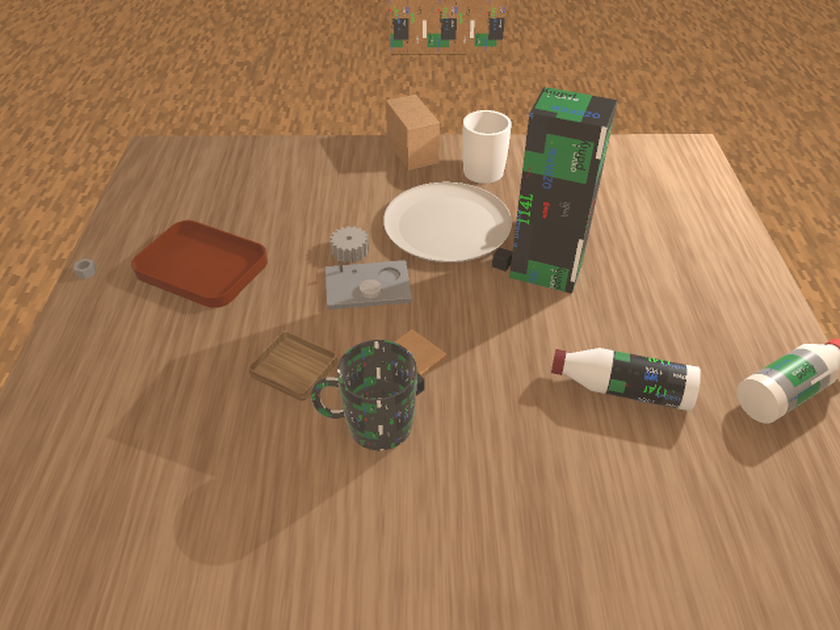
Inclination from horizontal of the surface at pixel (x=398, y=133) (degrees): 90
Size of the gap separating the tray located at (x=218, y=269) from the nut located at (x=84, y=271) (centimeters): 5.4
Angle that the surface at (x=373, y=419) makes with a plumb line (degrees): 1
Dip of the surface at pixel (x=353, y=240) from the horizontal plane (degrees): 1
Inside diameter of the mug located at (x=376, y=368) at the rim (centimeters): 8.0
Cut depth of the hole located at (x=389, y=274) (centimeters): 0.5
